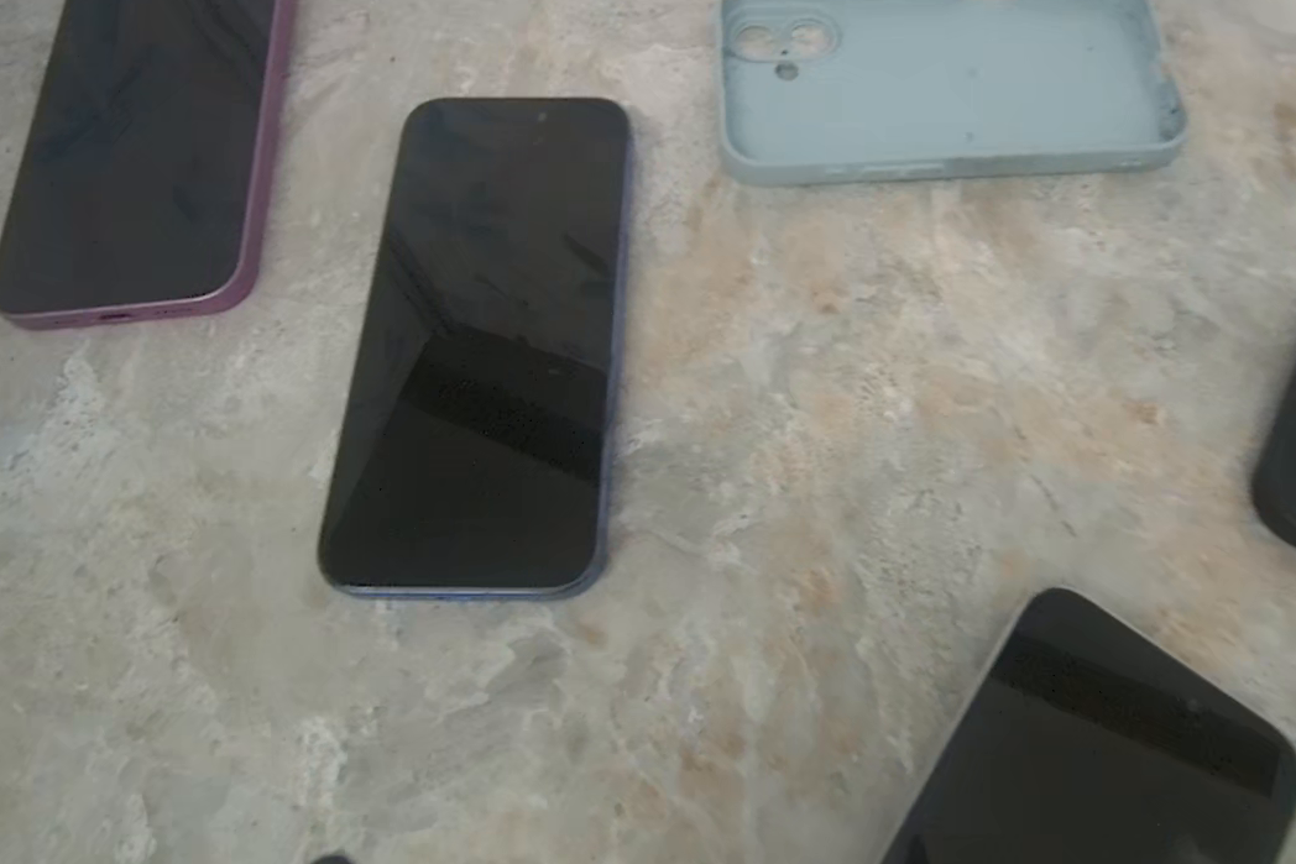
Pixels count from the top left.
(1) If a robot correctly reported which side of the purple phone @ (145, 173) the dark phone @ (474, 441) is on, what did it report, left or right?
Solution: Right.
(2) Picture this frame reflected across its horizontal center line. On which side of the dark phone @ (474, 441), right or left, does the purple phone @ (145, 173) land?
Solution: Left.
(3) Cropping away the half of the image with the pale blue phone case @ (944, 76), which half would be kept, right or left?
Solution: Left.
